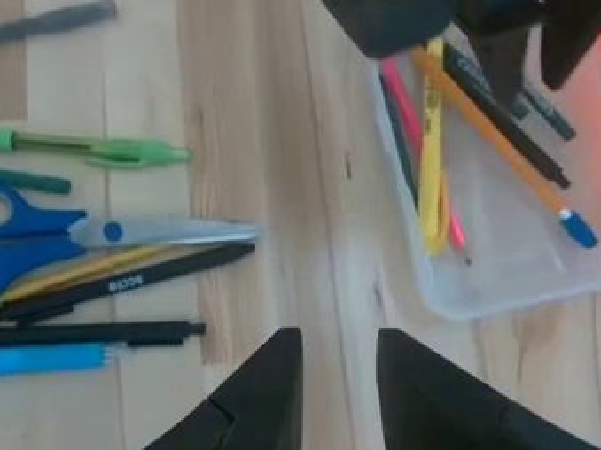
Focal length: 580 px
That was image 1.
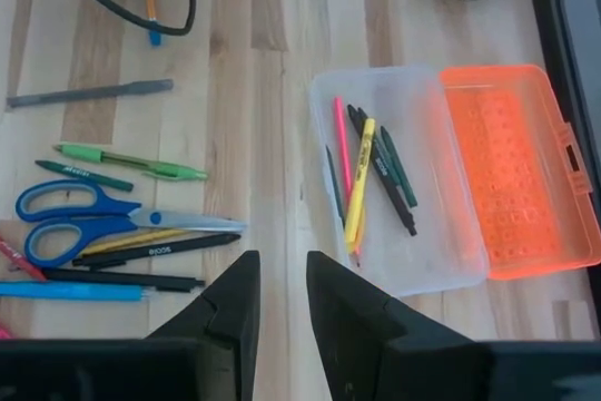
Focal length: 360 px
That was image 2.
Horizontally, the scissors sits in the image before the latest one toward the left.
